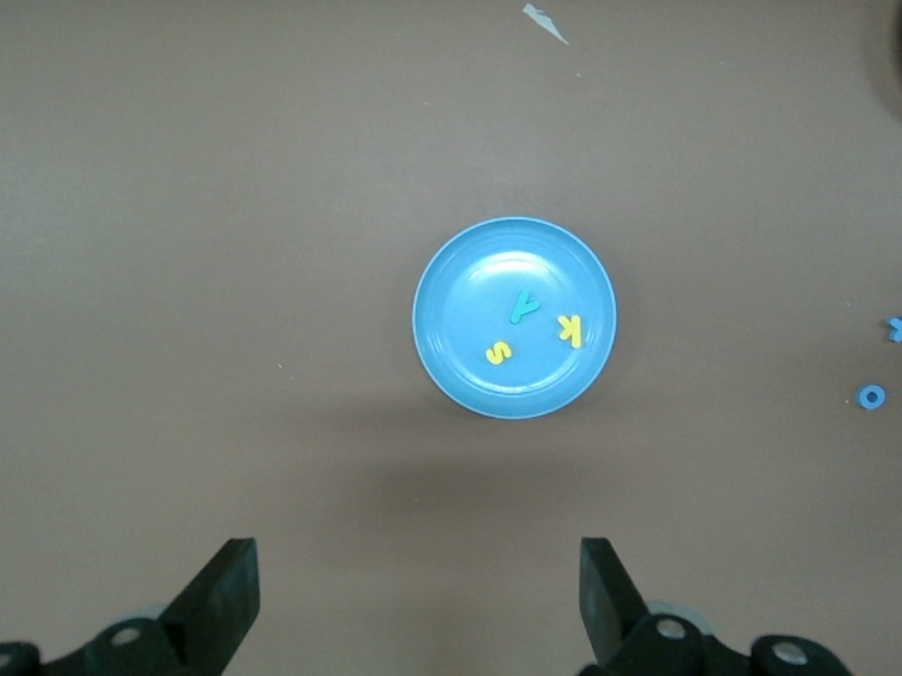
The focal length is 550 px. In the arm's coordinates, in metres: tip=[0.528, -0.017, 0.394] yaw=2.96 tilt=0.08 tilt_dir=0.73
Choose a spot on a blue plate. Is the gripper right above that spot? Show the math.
Blue plate: pixel (515, 306)
Going straight down, the gripper lands at: (463, 348)
Gap right in the image ≈ 0.052 m
Gap up in the image ≈ 0.041 m
Image right, in the arm's axes = (cos(yaw), sin(yaw)) = (cos(2.96), sin(2.96)) = (-0.984, 0.181)
Image up, in the arm's axes = (-sin(yaw), cos(yaw)) = (-0.181, -0.984)
Move = gap right × image right + gap up × image up = 0.052 × (-0.984, 0.181) + 0.041 × (-0.181, -0.984) = (-0.059, -0.031) m
Target = tip + move = (0.528, -0.017) + (-0.059, -0.031) = (0.469, -0.048) m
Length of the move = √((-0.059)² + (-0.031)²) = 0.067 m
Lined up (within 0.02 m)? 0.067 ≥ 0.02, so no
